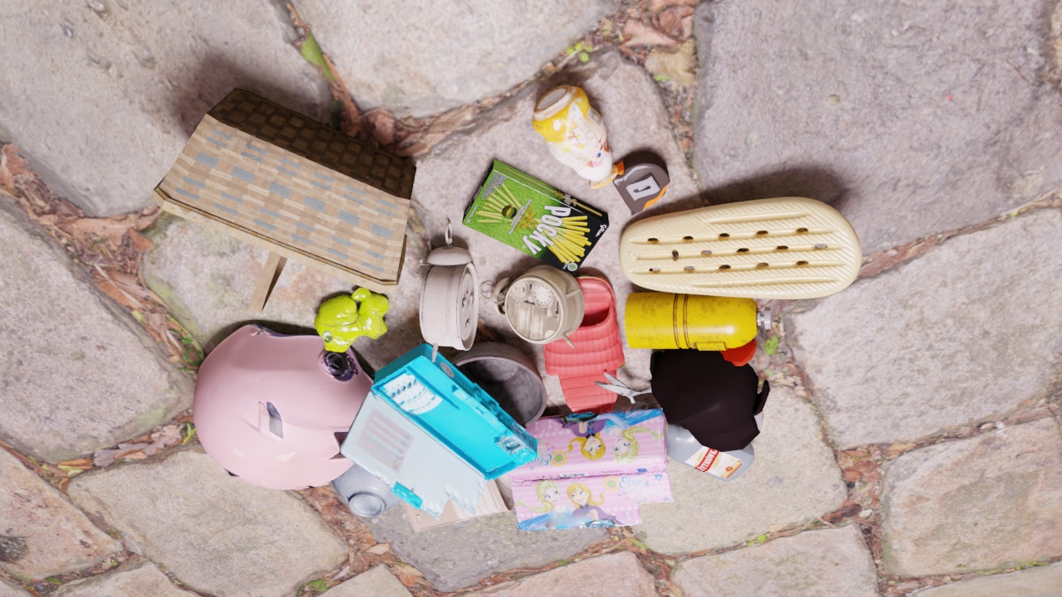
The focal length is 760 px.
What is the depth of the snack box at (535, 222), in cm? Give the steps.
Edges: (476, 190), (593, 247)
Real size parallel to the image plane ≈ 14.8 cm
Apparent size = √((593 - 476)² + (247 - 190)²) = 130 px
Depth = focal length · real size / apparent size = 760 · 14.8 / 130 = 86.5 cm
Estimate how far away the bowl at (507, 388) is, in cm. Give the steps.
Edges: (461, 351), (537, 420)
Real size parallel to the image plane ≈ 13.5 cm
Apparent size = √((537 - 461)² + (420 - 351)²) = 103 px
Depth = focal length · real size / apparent size = 760 · 13.5 / 103 = 99.6 cm
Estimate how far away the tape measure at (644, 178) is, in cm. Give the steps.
Edges: (626, 154), (656, 202)
Real size parallel to the image plane ≈ 6.1 cm
Apparent size = √((656 - 626)² + (202 - 154)²) = 57 px
Depth = focal length · real size / apparent size = 760 · 6.1 / 57 = 81.3 cm
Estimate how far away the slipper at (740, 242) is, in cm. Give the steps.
Edges: (619, 248), (861, 248)
Real size parallel to the image plane ≈ 27.4 cm
Apparent size = 861 - 619 = 242 px
Depth = focal length · real size / apparent size = 760 · 27.4 / 242 = 86.0 cm
